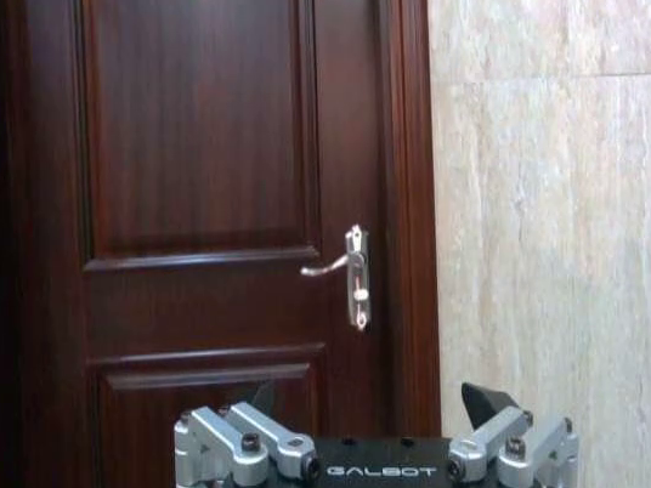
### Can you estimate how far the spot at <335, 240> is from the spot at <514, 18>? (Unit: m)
0.421 m

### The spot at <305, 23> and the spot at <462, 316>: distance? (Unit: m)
0.494 m

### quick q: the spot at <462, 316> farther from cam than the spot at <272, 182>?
no

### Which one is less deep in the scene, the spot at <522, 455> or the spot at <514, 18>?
the spot at <522, 455>

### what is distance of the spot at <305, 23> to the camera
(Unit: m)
0.756 m

